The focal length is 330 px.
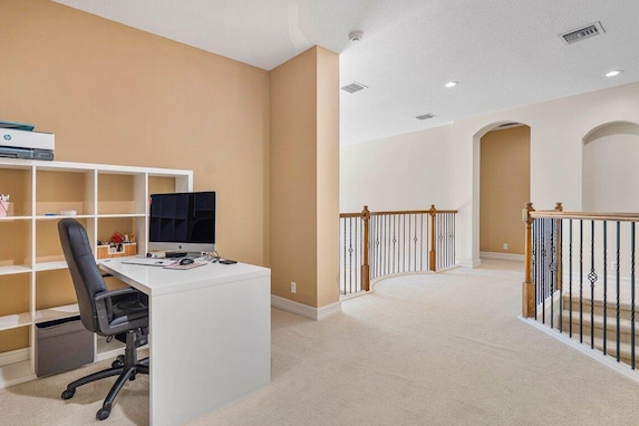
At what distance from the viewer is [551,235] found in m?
3.40

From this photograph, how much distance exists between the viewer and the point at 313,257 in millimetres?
3418

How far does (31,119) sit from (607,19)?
485 cm

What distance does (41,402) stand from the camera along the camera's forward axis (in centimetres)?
191

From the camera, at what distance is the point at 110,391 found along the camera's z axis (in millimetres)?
1834

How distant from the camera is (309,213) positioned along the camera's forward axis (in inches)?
136

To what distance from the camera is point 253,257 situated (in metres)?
3.81

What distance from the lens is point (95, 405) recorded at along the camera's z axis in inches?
74.2

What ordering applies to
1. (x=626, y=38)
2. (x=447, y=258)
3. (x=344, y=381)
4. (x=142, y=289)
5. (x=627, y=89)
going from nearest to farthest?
(x=142, y=289), (x=344, y=381), (x=626, y=38), (x=627, y=89), (x=447, y=258)

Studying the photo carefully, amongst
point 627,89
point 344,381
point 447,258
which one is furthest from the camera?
point 447,258

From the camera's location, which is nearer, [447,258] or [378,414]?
[378,414]

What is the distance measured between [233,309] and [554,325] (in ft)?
11.6

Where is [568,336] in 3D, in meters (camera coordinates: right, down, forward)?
(2.16, 1.08, 2.94)

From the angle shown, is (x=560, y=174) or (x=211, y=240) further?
(x=560, y=174)

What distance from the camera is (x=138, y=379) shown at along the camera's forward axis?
2.18 m

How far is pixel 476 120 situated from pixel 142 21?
18.0 feet

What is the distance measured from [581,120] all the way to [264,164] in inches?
183

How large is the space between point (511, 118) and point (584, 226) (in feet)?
6.72

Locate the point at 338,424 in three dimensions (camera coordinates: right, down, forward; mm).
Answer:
(99, 1128, 1749)

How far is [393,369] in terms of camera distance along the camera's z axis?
7.69 feet

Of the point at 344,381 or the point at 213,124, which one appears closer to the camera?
the point at 344,381

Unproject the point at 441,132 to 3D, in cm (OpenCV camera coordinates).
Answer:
(250, -167, 694)

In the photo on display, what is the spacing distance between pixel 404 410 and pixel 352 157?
7.45m
